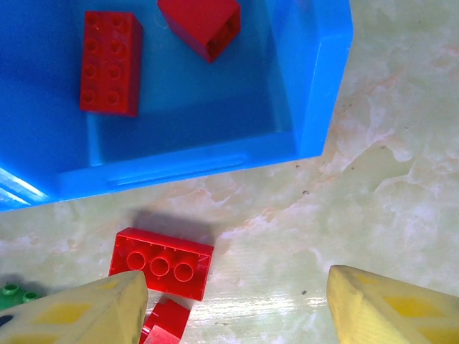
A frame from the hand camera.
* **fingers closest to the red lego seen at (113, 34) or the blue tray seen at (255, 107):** The blue tray.
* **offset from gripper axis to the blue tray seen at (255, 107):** Right 1.5 cm, up 3.2 cm.
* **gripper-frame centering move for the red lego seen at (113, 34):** Left 7.7 cm, up 7.8 cm.
